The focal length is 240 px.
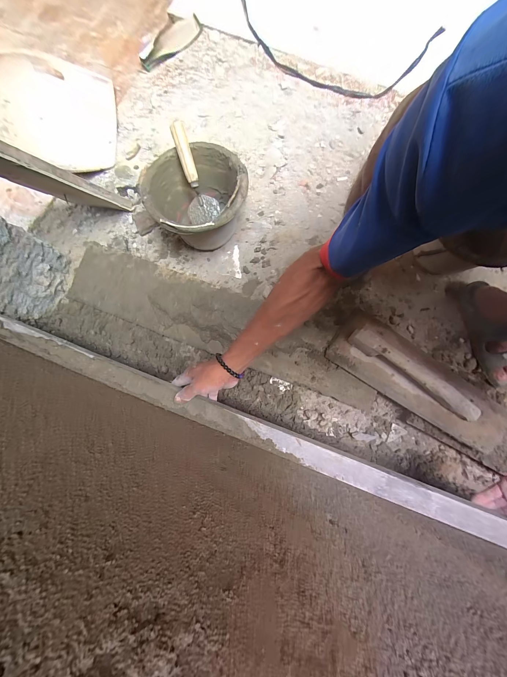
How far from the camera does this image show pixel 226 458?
320 mm

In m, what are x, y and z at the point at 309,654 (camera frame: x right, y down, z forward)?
(0.027, 0.151, 0.116)

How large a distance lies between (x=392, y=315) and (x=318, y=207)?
380mm

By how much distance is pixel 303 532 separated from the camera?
217 mm

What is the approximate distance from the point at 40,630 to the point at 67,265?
0.795m

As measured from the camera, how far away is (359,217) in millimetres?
272

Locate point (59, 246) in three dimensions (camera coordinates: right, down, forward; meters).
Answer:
(-0.585, -0.277, 0.732)

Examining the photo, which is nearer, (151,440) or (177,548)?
(177,548)

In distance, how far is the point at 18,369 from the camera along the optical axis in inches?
14.12

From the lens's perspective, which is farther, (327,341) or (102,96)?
(102,96)

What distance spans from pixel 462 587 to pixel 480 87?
388 mm

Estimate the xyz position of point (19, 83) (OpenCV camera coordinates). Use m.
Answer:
(-0.750, -0.816, 0.780)

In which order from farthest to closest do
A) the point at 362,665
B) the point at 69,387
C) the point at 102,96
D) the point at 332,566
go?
1. the point at 102,96
2. the point at 69,387
3. the point at 332,566
4. the point at 362,665

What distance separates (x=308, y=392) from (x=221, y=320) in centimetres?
29.0

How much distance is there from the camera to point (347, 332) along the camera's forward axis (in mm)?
608

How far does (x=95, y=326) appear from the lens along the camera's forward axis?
27.20 inches

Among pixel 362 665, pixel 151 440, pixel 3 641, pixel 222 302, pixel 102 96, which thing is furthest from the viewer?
pixel 102 96

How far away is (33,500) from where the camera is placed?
0.143 metres

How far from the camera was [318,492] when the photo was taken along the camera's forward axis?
12.64 inches

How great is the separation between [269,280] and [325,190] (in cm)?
33.8

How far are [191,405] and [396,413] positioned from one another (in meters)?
0.527

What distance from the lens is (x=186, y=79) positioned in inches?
32.61

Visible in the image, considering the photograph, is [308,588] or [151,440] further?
[151,440]
